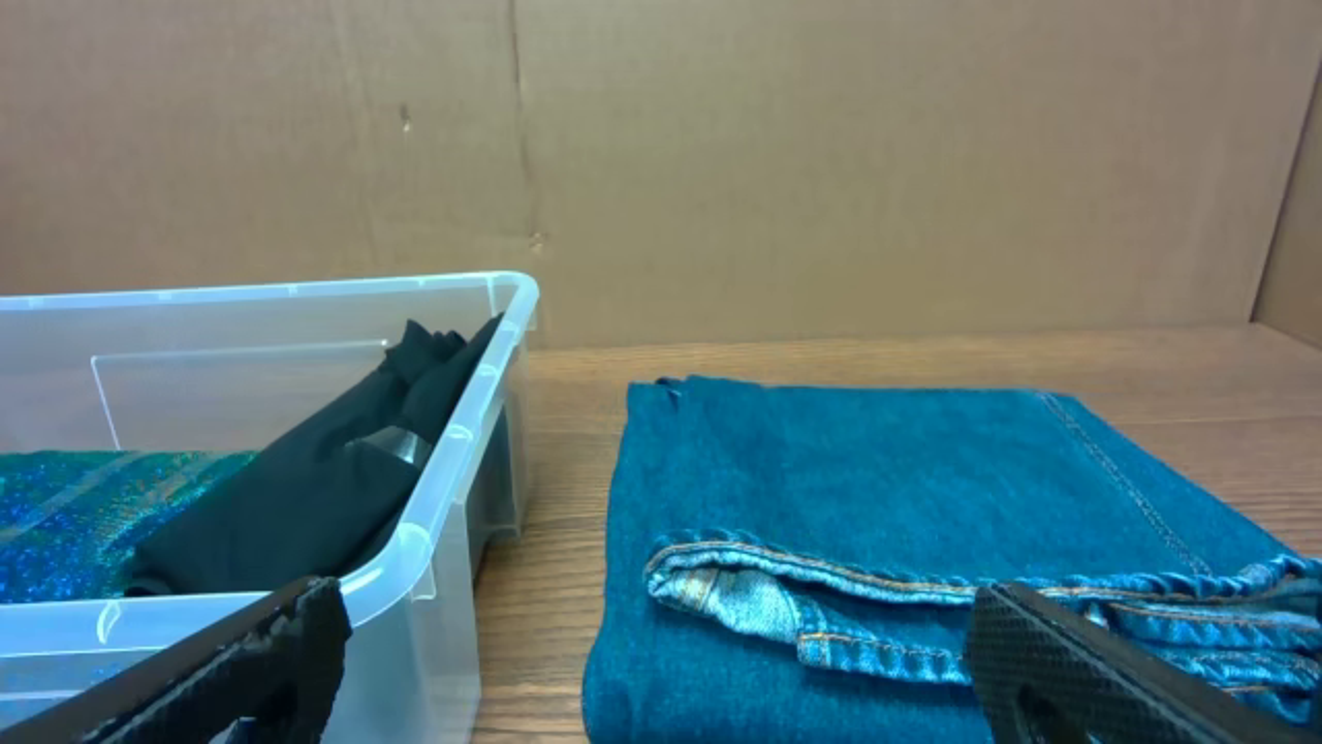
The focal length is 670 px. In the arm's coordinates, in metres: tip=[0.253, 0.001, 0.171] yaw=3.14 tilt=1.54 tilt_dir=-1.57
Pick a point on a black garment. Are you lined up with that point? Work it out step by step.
Black garment: at (296, 519)
Where the gripper would land if lowered vertically: below the image
Offset right in the image ≈ -0.158 m
Offset up in the image ≈ 0.156 m
Image right, in the arm's axes = (cos(yaw), sin(yaw)) = (cos(3.14), sin(3.14)) = (-1.000, 0.002)
Image up, in the arm's axes = (-sin(yaw), cos(yaw)) = (-0.002, -1.000)
Move = offset right * image right + offset up * image up = -0.158 * (-1.000, 0.002) + 0.156 * (-0.002, -1.000) = (0.158, -0.156) m
Target = tip + move = (0.253, 0.001) + (0.158, -0.156) = (0.411, -0.155) m
Distance to move = sqrt(0.158^2 + (-0.156)^2) = 0.222 m
Lined up (within 0.02 m)? 0.222 >= 0.02, so no
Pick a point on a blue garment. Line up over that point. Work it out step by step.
Blue garment: at (823, 509)
Where the gripper would land if lowered vertically: below the image
Offset right in the image ≈ 0.076 m
Offset up in the image ≈ 0.197 m
Image right, in the arm's axes = (cos(yaw), sin(yaw)) = (cos(3.14), sin(3.14)) = (-1.000, 0.002)
Image up, in the arm's axes = (-sin(yaw), cos(yaw)) = (-0.002, -1.000)
Move = offset right * image right + offset up * image up = 0.076 * (-1.000, 0.002) + 0.197 * (-0.002, -1.000) = (-0.076, -0.197) m
Target = tip + move = (0.253, 0.001) + (-0.076, -0.197) = (0.177, -0.196) m
Distance to move = sqrt((-0.076)^2 + (-0.197)^2) = 0.211 m
Already lined up (within 0.02 m)? 0.211 >= 0.02, so no
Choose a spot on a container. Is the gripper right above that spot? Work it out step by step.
Container: at (180, 368)
Where the gripper would land if lowered vertically: below the image
Offset right in the image ≈ -0.309 m
Offset up in the image ≈ 0.308 m
Image right, in the arm's axes = (cos(yaw), sin(yaw)) = (cos(3.14), sin(3.14)) = (-1.000, 0.002)
Image up, in the arm's axes = (-sin(yaw), cos(yaw)) = (-0.002, -1.000)
Move = offset right * image right + offset up * image up = -0.309 * (-1.000, 0.002) + 0.308 * (-0.002, -1.000) = (0.308, -0.309) m
Target = tip + move = (0.253, 0.001) + (0.308, -0.309) = (0.561, -0.308) m
Distance to move = sqrt(0.308^2 + (-0.309)^2) = 0.436 m
Lined up (within 0.02 m)? 0.436 >= 0.02, so no
